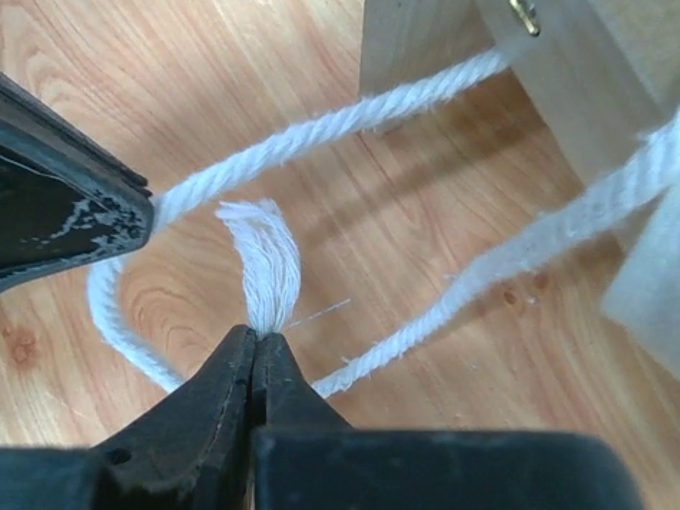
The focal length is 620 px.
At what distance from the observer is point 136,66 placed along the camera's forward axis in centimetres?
21.4

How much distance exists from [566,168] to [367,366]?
0.092m

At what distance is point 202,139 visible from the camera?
21.1 cm

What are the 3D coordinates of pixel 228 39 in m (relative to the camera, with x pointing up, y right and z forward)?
(0.076, -0.040, 0.215)

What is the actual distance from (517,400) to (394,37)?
0.124 meters

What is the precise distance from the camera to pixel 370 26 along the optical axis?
0.144 m

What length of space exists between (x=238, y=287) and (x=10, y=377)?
0.086 metres

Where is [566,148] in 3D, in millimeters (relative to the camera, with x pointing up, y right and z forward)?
(22, 46, 131)

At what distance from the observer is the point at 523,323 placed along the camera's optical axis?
0.673 feet

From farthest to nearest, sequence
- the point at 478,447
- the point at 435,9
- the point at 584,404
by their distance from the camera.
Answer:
the point at 584,404 > the point at 435,9 > the point at 478,447

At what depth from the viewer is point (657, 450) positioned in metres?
0.201

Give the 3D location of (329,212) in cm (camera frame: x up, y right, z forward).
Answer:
(1.4, -0.4, 20.9)

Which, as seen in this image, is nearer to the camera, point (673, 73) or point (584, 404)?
point (673, 73)

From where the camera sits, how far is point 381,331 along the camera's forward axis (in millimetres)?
205

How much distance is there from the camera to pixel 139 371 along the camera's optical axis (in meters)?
0.203

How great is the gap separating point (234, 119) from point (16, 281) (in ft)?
0.381

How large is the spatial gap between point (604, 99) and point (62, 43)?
0.619ft

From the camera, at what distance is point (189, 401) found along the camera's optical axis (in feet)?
0.311

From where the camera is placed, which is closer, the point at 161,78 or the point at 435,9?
the point at 435,9

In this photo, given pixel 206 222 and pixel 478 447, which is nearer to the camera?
pixel 478 447

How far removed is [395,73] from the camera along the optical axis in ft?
0.519

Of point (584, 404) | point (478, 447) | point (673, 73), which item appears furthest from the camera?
point (584, 404)

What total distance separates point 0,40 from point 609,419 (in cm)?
24.7
